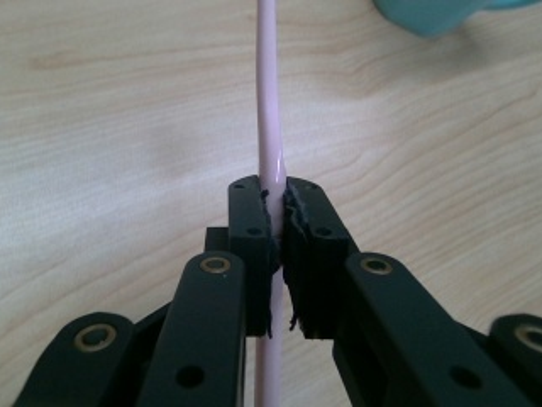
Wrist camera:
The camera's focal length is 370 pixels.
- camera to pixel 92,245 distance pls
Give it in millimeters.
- 154 mm
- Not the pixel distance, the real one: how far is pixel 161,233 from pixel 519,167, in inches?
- 9.2 in
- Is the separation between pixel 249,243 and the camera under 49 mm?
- no
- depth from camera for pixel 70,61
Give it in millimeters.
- 166 mm
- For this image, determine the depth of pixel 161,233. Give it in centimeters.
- 16.6 cm
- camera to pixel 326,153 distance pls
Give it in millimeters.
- 206 mm
